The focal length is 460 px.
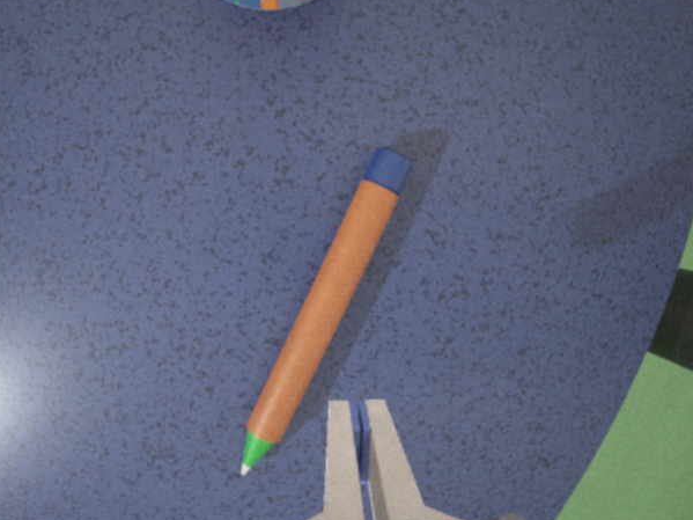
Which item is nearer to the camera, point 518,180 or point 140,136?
point 140,136

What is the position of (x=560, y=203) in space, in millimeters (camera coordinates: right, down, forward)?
(99, -26, 196)

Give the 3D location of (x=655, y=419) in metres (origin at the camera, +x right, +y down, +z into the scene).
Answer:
(1.063, 0.534, 1.255)

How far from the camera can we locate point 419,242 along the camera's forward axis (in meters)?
0.189

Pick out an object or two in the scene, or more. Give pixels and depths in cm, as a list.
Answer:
- marker (326, 301): 17.1 cm

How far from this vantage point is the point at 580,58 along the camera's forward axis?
0.624 feet

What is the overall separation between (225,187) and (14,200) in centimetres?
9.9

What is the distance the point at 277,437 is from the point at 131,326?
7.7 centimetres

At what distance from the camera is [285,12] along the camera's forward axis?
17.2 centimetres

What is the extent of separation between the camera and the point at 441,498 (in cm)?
20.6

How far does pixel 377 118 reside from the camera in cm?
18.1

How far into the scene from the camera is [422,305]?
0.192 meters

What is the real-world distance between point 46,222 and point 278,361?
117mm

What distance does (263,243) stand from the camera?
181 mm

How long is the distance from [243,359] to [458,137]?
0.428 ft

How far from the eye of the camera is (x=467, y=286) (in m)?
0.194
